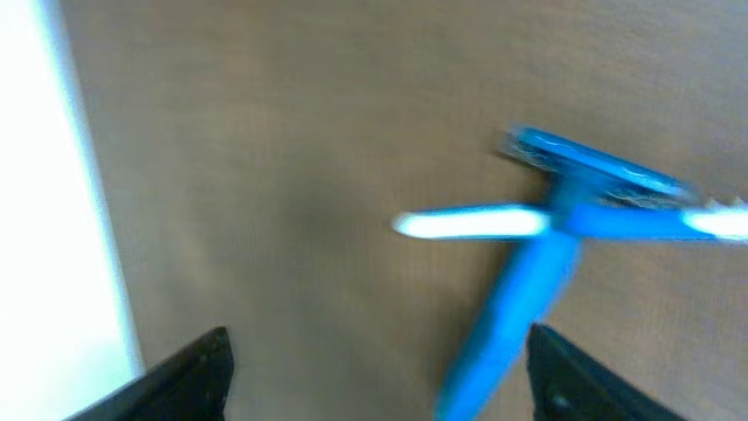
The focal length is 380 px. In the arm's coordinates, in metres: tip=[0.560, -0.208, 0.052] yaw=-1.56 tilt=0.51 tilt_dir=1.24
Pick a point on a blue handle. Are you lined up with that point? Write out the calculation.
Blue handle: at (528, 288)
Spot straight below the gripper: (441, 266)
Gap right in the picture ≈ 0.032 m
Gap up in the picture ≈ 0.004 m
Picture right, in the arm's axes = (cos(yaw), sin(yaw)) = (cos(-1.56), sin(-1.56)) = (0.011, -1.000)
Picture up, in the arm's axes = (-sin(yaw), cos(yaw)) = (1.000, 0.011)
Move = gap right × picture right + gap up × picture up = 0.032 × (0.011, -1.000) + 0.004 × (1.000, 0.011) = (0.004, -0.032) m
Goal = tip + move = (0.560, -0.208) + (0.004, -0.032) = (0.564, -0.240) m
Length of the move = √(0.004² + (-0.032)²) = 0.032 m
Lined up (within 0.02 m)? 0.032 ≥ 0.02, so no
